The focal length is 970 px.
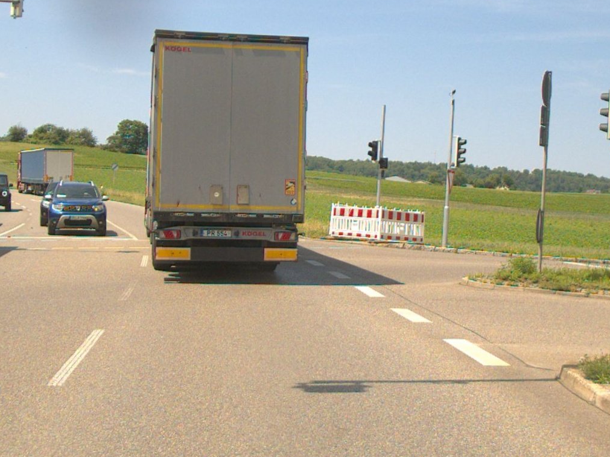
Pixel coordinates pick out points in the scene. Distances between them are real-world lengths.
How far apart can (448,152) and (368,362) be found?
21.0m

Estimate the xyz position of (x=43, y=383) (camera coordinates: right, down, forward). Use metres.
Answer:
(-2.08, 1.18, 7.77)

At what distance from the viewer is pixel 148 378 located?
807 centimetres

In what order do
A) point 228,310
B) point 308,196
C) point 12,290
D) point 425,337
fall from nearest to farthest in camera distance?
point 425,337 → point 228,310 → point 12,290 → point 308,196

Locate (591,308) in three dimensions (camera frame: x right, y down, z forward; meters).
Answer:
(4.16, 1.10, 14.28)

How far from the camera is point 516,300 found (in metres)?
14.9

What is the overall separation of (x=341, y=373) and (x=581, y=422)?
2.33 metres

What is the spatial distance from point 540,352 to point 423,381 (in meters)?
2.12

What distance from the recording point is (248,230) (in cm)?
1902

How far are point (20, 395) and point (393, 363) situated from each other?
11.2 feet

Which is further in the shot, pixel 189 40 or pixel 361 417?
pixel 189 40

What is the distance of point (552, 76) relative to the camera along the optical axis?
56.6 ft

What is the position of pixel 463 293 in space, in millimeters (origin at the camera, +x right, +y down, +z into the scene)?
(2544, 998, 15745)

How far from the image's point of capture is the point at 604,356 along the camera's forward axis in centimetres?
871

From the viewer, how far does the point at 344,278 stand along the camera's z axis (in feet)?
59.4

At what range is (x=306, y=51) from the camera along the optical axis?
621 inches

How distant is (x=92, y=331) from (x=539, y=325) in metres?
5.33

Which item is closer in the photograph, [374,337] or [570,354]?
[570,354]

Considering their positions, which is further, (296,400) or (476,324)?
(476,324)

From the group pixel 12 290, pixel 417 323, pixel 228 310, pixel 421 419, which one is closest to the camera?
pixel 421 419

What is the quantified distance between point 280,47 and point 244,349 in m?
7.28

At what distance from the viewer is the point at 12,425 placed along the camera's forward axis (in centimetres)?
637

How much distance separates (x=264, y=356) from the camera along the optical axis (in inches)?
365
